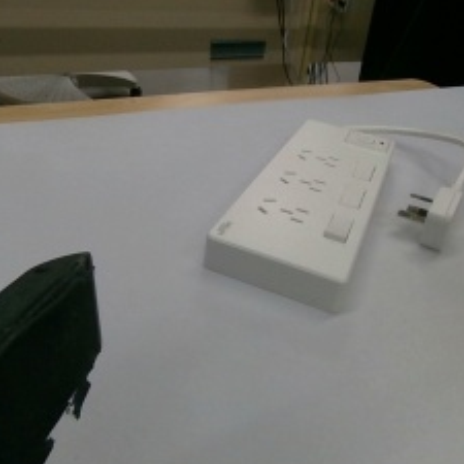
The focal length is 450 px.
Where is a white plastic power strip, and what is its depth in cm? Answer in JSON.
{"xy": [283, 240], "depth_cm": 26.7}
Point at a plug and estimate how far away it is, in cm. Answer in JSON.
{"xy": [436, 217], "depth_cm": 29.8}
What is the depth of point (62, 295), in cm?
7.8
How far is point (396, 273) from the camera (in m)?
0.293
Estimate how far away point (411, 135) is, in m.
0.438
